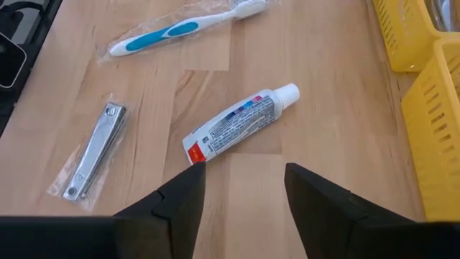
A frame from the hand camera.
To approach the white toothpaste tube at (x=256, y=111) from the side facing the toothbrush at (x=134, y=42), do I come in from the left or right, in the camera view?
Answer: left
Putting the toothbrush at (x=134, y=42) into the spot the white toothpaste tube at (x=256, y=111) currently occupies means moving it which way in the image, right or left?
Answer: right
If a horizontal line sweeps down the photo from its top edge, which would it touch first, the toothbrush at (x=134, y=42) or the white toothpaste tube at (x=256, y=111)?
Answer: the toothbrush
